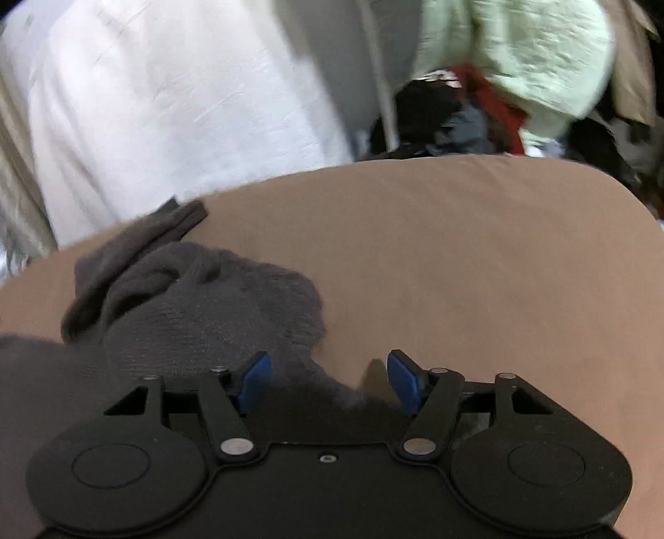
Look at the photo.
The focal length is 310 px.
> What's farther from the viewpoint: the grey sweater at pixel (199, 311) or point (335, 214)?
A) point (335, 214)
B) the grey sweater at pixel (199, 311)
A) point (335, 214)
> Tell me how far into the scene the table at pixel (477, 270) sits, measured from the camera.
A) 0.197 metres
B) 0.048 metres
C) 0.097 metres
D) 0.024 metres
A) 0.197 metres
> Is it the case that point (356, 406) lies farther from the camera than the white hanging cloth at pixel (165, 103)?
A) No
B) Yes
A) No
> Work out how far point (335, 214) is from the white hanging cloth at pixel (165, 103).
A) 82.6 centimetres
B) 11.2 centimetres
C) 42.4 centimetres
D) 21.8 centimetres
C) 42.4 centimetres
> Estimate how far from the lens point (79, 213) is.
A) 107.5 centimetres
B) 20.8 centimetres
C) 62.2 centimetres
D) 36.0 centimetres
C) 62.2 centimetres
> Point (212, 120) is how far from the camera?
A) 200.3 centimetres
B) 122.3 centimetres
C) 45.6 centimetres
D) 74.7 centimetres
C) 45.6 centimetres
